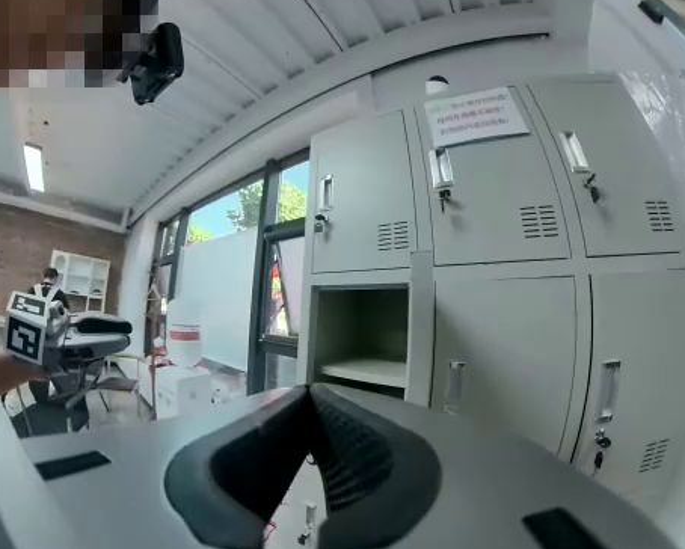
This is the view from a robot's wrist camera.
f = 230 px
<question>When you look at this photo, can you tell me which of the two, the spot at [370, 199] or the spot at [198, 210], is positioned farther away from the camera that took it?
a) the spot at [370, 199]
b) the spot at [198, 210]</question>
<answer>b</answer>
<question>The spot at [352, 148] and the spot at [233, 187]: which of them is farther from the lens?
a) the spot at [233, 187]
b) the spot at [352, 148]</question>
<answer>a</answer>
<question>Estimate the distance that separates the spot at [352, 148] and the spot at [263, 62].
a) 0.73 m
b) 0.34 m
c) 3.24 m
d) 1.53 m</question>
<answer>d</answer>
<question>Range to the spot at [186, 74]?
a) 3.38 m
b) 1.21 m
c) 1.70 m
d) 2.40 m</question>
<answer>b</answer>
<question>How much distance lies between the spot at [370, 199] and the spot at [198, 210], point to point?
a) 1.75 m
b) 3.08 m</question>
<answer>b</answer>
